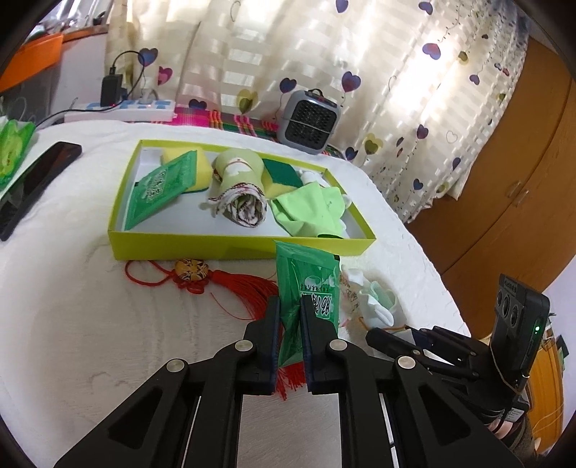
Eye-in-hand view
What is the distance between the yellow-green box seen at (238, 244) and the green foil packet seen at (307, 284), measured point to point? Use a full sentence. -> Going straight from the yellow-green box seen at (238, 244) to the green foil packet seen at (307, 284) covers 7.1 centimetres.
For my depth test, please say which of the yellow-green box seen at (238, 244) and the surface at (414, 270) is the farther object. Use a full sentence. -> Between the yellow-green box seen at (238, 244) and the surface at (414, 270), the object deeper in the scene is the surface at (414, 270).
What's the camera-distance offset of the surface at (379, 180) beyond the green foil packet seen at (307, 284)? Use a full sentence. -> The surface at (379, 180) is more remote from the camera than the green foil packet seen at (307, 284) by 71.9 centimetres.
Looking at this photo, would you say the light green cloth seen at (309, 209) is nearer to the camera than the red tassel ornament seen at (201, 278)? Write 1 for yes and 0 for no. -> 0
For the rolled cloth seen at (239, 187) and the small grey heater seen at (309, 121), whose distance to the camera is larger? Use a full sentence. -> When the rolled cloth seen at (239, 187) and the small grey heater seen at (309, 121) are compared by camera distance, the farther is the small grey heater.
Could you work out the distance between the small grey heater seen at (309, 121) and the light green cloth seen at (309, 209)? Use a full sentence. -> The distance of the small grey heater seen at (309, 121) from the light green cloth seen at (309, 209) is about 26.9 centimetres.
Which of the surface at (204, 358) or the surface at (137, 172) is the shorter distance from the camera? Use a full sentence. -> In the comparison between the surface at (204, 358) and the surface at (137, 172), the closer to the camera is the surface at (204, 358).
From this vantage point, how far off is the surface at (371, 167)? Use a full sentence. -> From the viewpoint of this photo, the surface at (371, 167) is 74.2 centimetres away.
